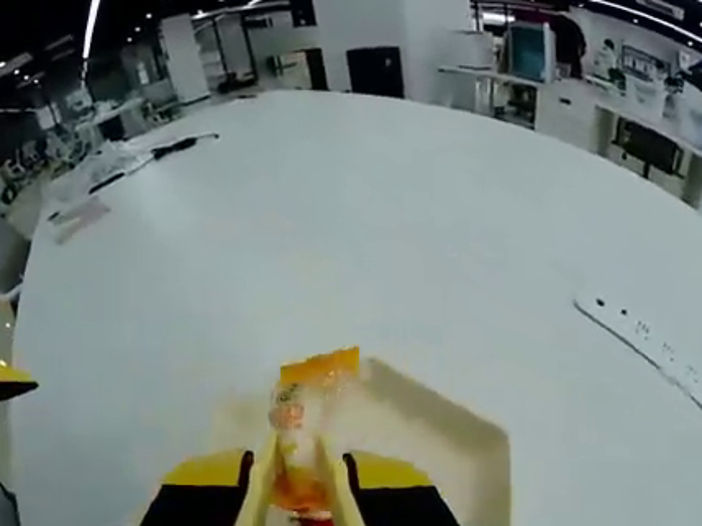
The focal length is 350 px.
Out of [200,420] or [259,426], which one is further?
[200,420]

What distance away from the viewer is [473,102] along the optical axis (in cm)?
293.2

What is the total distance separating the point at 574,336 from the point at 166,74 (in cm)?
683.2

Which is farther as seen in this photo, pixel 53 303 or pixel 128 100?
pixel 128 100

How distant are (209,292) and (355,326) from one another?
0.17 meters

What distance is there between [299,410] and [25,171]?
7398mm

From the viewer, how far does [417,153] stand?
655 millimetres

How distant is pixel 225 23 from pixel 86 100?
2.87m

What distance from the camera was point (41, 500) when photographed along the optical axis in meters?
0.16

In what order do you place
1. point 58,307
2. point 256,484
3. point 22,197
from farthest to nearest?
1. point 22,197
2. point 58,307
3. point 256,484

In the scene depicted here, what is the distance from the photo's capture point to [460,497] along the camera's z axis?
0.18 metres

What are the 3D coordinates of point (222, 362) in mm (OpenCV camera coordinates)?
(-116, 90, 289)

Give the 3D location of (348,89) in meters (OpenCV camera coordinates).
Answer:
(0.024, -1.629, 2.961)

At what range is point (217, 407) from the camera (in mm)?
251

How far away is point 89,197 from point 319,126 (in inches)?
24.94

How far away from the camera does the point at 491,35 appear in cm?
196.8

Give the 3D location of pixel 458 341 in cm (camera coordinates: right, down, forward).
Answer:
(9.7, 6.7, 29.3)

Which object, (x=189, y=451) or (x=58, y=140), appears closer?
(x=189, y=451)

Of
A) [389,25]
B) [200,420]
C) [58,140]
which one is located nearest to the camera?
[200,420]

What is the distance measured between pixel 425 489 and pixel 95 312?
44.8 centimetres

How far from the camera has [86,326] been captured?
1.102 feet

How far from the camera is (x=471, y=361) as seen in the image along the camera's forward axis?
274 mm

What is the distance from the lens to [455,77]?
8.778 feet
